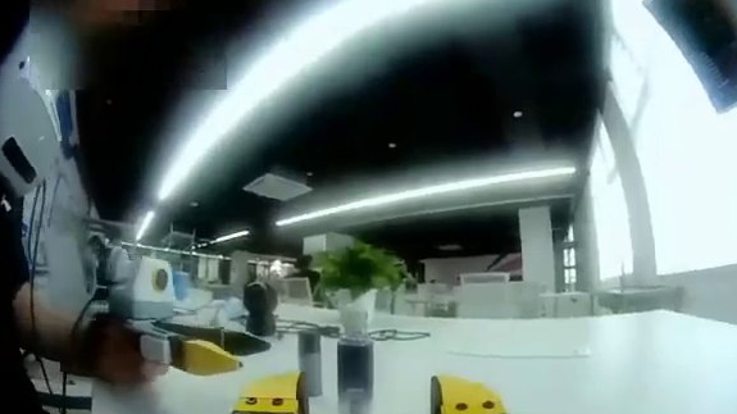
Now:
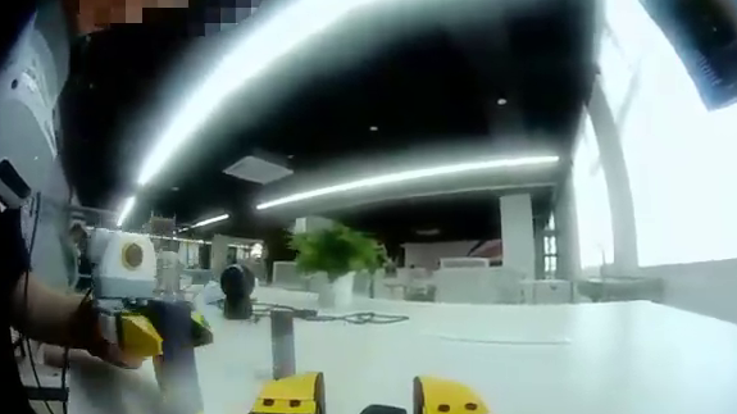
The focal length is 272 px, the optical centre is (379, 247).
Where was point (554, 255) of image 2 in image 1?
[573, 267]
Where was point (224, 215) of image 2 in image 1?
[244, 232]
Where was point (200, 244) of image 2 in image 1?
[220, 259]
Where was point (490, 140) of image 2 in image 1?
[507, 153]
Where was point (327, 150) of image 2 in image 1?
[346, 167]
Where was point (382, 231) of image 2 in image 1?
[403, 247]
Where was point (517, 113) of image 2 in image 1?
[533, 125]
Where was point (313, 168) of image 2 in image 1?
[332, 185]
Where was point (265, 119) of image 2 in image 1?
[284, 137]
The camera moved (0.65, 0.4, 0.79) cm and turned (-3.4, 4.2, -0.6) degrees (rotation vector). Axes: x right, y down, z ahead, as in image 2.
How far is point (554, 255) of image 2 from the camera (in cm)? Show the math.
Match in image 1: (573, 267)
Lens distortion: too large to triangulate
Depth by eye ≈ 457.7 cm
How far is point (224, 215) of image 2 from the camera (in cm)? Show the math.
Match in image 1: (244, 232)
Lens distortion: too large to triangulate
Depth by eye ≈ 491.3 cm
